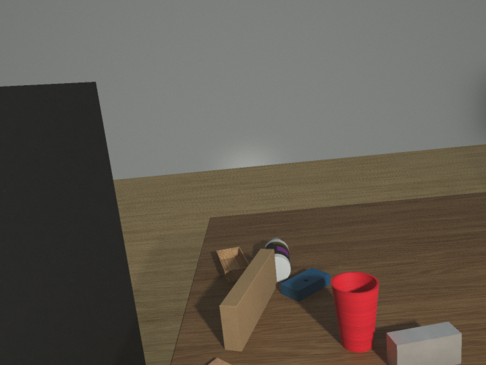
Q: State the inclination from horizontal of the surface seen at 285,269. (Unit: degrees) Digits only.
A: 90
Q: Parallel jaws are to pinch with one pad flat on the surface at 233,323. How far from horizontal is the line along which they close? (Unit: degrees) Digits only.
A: 0
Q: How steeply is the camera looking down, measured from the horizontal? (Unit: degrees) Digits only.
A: 14
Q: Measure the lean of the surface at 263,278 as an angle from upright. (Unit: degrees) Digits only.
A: 0
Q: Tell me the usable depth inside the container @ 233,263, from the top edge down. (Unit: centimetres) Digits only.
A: 2.3
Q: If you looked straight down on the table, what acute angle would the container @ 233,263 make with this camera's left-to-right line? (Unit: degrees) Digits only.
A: 78
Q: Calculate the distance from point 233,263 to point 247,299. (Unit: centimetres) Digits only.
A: 28.6
